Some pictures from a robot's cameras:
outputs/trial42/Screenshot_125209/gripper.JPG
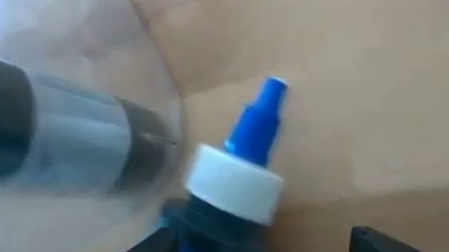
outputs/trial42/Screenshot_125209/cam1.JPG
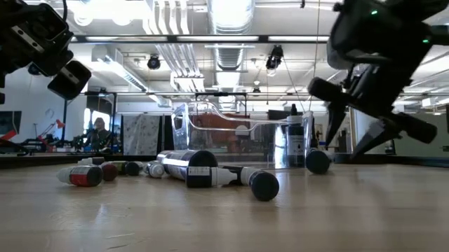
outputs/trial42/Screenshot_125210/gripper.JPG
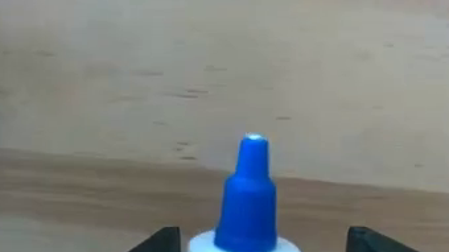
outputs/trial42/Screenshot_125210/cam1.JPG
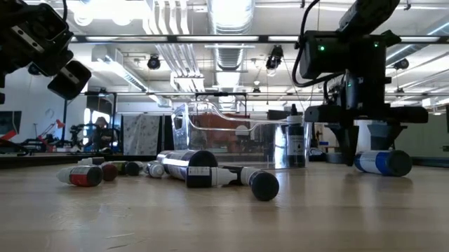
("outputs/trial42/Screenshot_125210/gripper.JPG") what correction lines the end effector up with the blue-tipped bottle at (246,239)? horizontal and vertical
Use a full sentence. To line the gripper up with the blue-tipped bottle at (246,239), it should move 0.8 cm to the left and 1.0 cm up.
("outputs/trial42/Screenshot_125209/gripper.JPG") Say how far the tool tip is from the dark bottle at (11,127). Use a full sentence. The dark bottle at (11,127) sits 7.4 cm from the gripper's fingertips.
